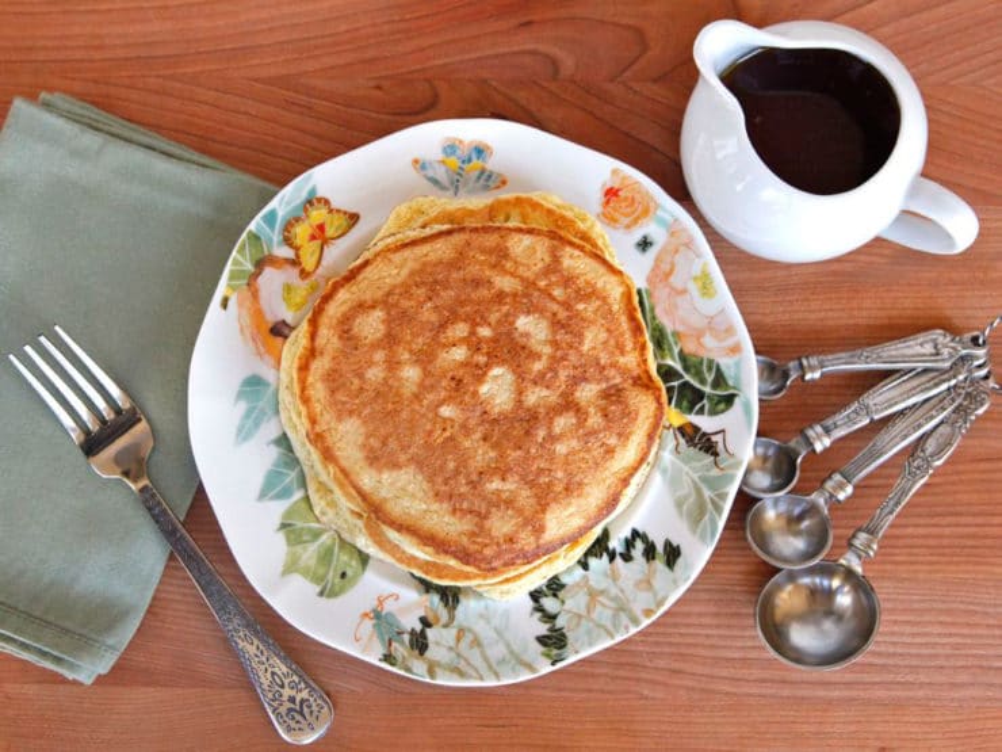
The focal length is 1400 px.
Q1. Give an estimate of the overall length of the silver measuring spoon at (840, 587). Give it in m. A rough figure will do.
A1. 0.14

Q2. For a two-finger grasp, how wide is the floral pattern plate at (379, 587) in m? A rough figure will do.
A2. 0.22

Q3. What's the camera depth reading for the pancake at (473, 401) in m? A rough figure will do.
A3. 0.52

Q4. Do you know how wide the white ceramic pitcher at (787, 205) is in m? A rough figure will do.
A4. 0.09

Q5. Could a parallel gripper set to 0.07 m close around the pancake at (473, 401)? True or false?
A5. False.

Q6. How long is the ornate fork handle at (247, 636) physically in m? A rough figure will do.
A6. 0.12

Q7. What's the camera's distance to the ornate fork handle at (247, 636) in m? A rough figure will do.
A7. 0.54

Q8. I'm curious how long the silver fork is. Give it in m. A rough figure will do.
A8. 0.19

